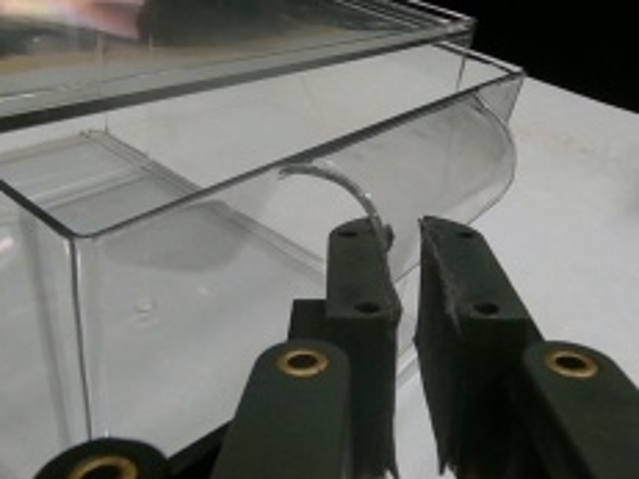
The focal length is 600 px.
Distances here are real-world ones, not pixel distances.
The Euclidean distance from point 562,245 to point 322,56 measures 225mm.
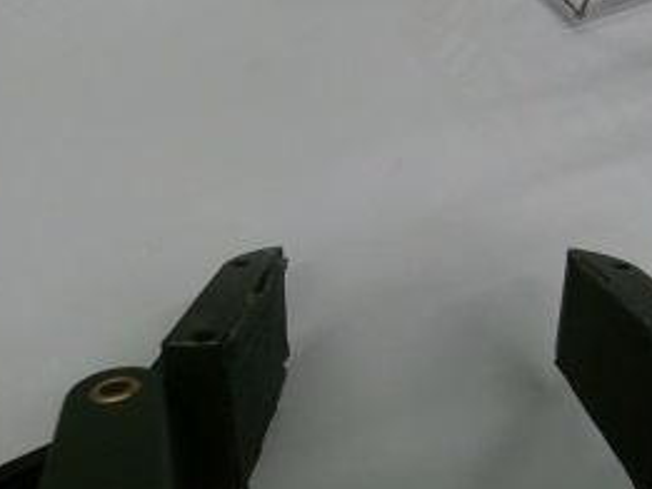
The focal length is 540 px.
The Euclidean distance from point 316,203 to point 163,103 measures 57mm.
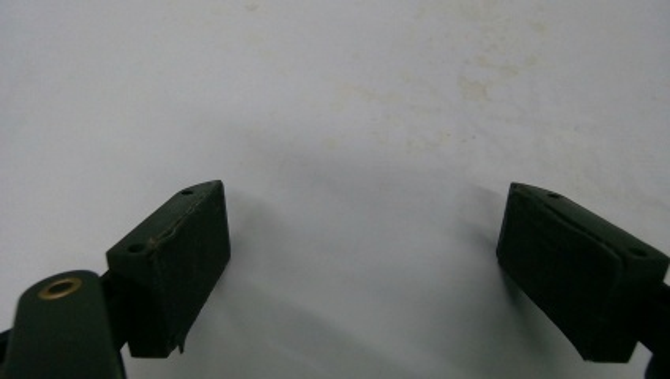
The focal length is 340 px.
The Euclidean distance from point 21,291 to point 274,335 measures 74mm.
